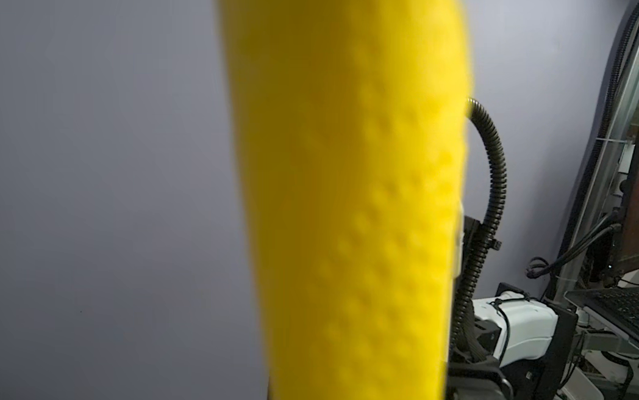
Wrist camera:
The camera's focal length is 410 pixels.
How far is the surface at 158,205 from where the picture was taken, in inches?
27.9 inches.
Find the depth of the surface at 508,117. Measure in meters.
0.672 meters.
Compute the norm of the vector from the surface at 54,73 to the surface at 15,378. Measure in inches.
20.0 inches.
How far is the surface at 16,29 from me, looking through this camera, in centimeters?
66.7 centimeters.
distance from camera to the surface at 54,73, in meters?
0.677 meters.
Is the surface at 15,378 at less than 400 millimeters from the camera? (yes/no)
No.
